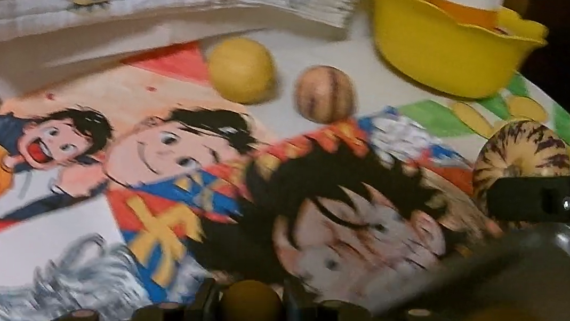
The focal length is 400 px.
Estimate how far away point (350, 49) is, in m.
0.44
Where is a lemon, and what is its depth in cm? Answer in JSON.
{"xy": [241, 71], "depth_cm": 30.9}
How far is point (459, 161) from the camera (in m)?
0.29
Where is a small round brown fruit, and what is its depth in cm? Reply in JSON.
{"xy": [324, 97], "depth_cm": 30.2}
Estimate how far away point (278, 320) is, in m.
0.14
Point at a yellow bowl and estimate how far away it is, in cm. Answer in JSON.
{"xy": [470, 61], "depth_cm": 32.4}
